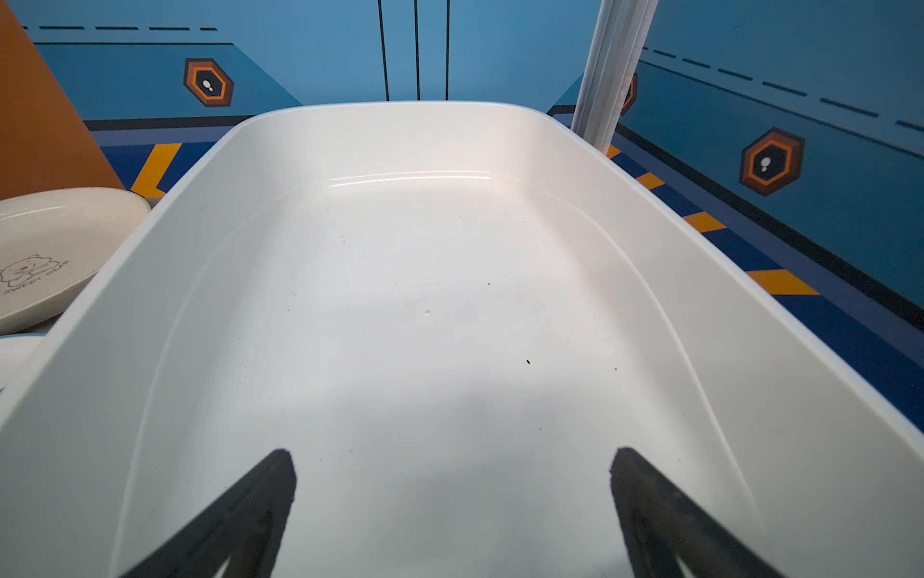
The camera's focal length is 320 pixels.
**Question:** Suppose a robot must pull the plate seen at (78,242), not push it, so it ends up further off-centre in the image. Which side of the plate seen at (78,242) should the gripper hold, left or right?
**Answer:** Left

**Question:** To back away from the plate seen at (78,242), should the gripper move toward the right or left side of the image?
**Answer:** Right

